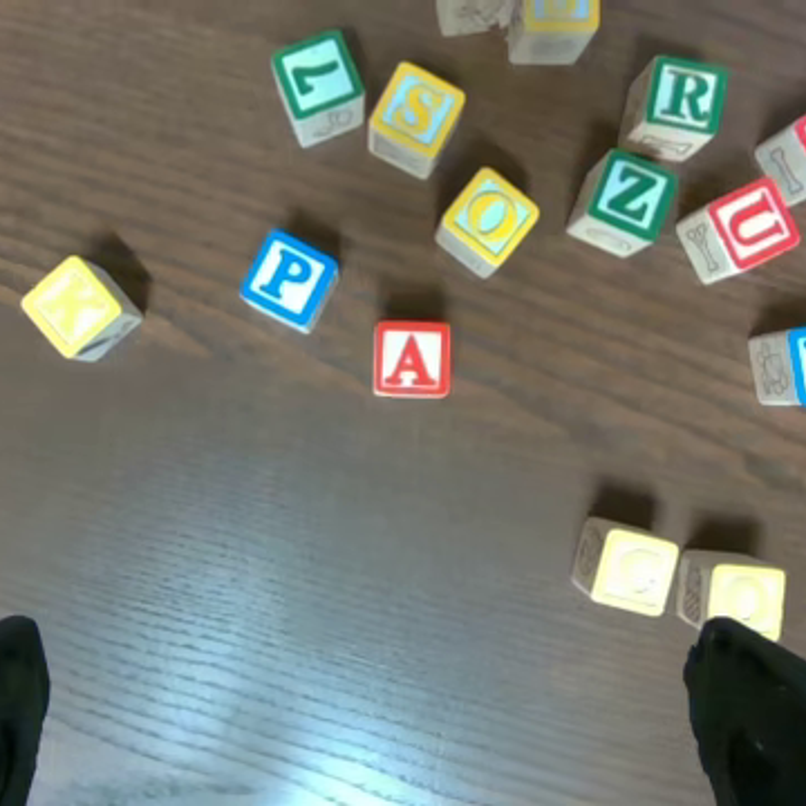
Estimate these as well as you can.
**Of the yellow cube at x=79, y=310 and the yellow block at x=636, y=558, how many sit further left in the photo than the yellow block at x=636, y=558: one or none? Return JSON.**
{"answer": "one"}

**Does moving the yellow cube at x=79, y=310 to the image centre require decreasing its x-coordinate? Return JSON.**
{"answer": "no"}

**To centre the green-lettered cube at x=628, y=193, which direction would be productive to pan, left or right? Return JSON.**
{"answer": "right"}

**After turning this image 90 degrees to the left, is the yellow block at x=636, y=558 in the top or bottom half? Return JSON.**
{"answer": "top"}

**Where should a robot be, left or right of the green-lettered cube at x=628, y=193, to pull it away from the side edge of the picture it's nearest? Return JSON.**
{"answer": "left"}

